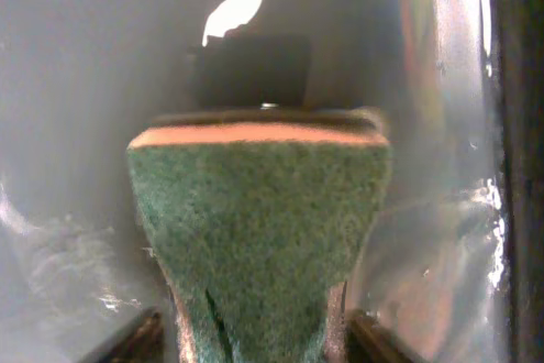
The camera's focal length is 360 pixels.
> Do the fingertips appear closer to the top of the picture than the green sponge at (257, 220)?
no
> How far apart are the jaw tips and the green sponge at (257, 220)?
about 4 centimeters
